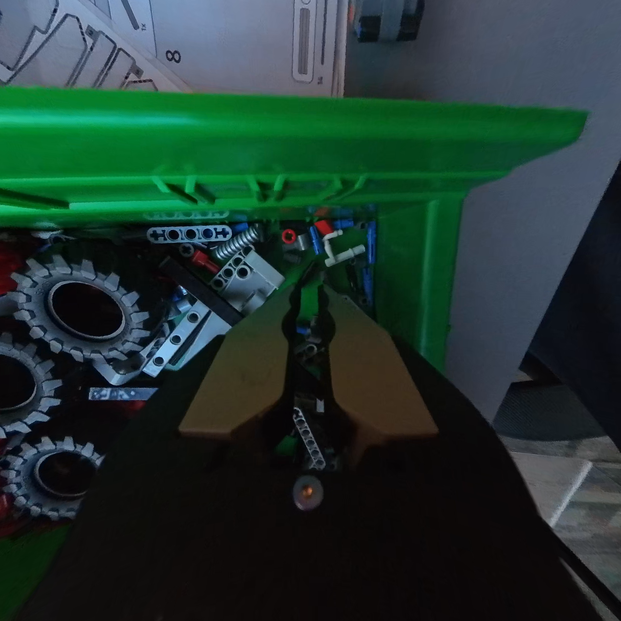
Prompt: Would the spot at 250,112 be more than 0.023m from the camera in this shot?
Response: Yes.

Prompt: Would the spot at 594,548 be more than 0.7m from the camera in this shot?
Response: Yes.

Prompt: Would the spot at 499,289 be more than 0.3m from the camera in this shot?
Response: No.

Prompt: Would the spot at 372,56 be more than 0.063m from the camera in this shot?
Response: Yes.

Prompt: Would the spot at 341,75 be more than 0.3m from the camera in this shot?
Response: No.

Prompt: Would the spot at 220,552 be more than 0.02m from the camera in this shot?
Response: Yes.

